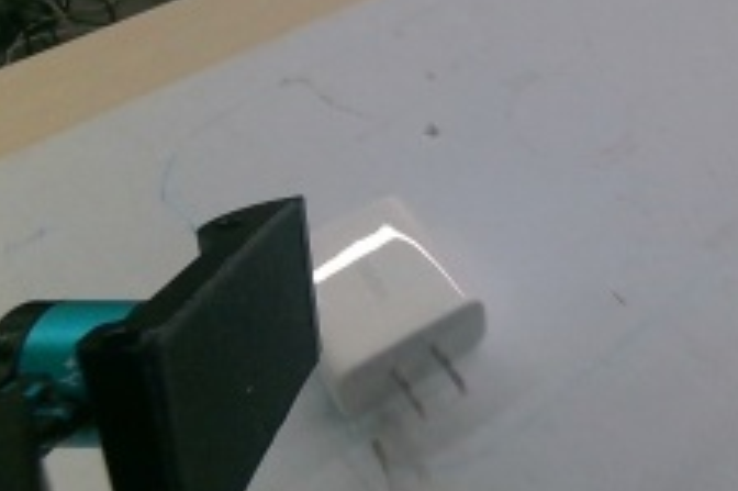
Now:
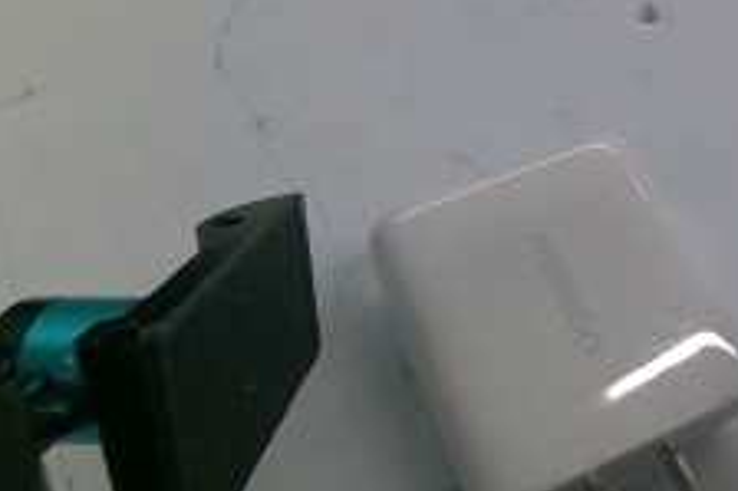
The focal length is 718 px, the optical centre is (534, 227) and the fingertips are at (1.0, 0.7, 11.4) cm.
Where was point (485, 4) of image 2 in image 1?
[330, 139]
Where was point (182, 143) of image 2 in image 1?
[146, 248]
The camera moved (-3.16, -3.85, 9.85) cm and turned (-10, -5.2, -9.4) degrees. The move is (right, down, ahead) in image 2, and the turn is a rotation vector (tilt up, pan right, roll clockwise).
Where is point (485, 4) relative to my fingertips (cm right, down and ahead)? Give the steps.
Same point in image 1: (330, 139)
Lens distortion: small
Without the rotation = (330, 139) rotated by (10, 5.2, 9.4) degrees = (420, -17)
Disparity in x = 420 - 485 = -65 px
Pixels from centre = 420 - 534 = -114 px
Depth = (focal length * move right - pixels from centre * move ahead) / disparity = (718 * (-3.16) - (-114) * 9.85) / (-65) = (-2268.88 - (-1122.9)) / (-65) = -1145.98 / (-65) = 17.6 cm
Right of the camera = (x - centre x) * depth / focal length = (485 - 534) * 17.6 / 718 = -1.2 cm
Down from the camera = (y - centre y) * depth / focal length = (4 - 227) * 17.6 / 718 = -5.5 cm
From the fingertips = (right, down, depth) - fingertips = (-1.2, -5.5, 17.6) - (1.0, 0.7, 11.4) = (-2.2, -6.2, 6.2) cm
Would the fingertips close on that exact spot? no
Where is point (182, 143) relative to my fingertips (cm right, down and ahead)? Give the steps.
Same point in image 1: (146, 248)
Lens distortion: small
Without the rotation = (146, 248) rotated by (10, 5.2, 9.4) degrees = (232, 67)
Disparity in y = 67 - 143 = -76 px
Pixels from centre = 67 - 227 = -160 px
Depth = (focal length * move down - pixels from centre * move ahead) / disparity = (718 * (-3.85) - (-160) * 9.85) / (-76) = (-2764.3 - (-1576)) / (-76) = -1188.3 / (-76) = 15.6 cm
Right of the camera = (x - centre x) * depth / focal length = (182 - 534) * 15.6 / 718 = -7.6 cm
Down from the camera = (y - centre y) * depth / focal length = (143 - 227) * 15.6 / 718 = -1.8 cm
From the fingertips = (right, down, depth) - fingertips = (-7.6, -1.8, 15.6) - (1.0, 0.7, 11.4) = (-8.6, -2.5, 4.2) cm
Would the fingertips close on that exact spot? no
